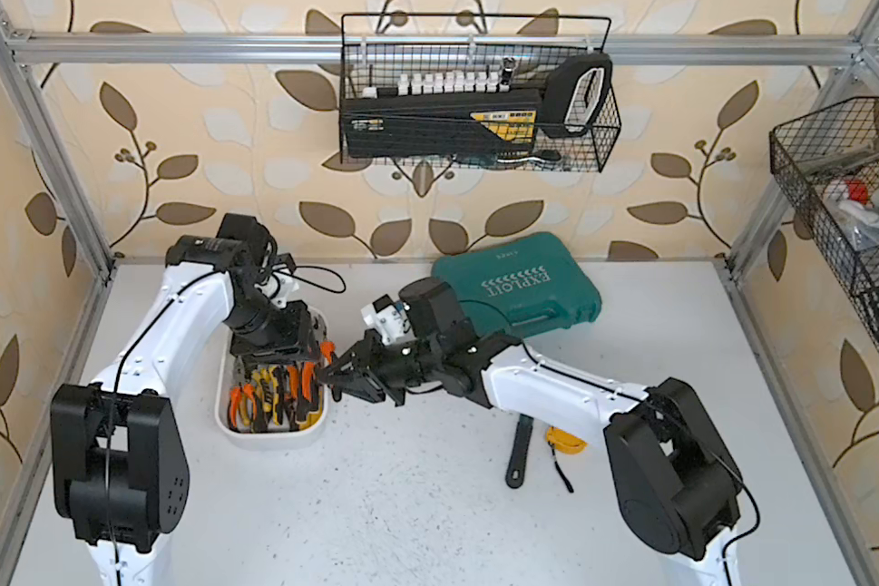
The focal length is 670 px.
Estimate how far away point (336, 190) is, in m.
1.142
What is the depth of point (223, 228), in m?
0.774
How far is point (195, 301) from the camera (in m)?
0.627
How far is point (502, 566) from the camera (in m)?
0.885
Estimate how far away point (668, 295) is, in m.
1.182
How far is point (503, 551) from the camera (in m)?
0.894
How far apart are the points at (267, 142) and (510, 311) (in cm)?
47.9
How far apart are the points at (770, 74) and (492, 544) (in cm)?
79.3
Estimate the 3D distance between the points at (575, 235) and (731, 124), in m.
0.301
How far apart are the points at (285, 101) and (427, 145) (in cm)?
26.9
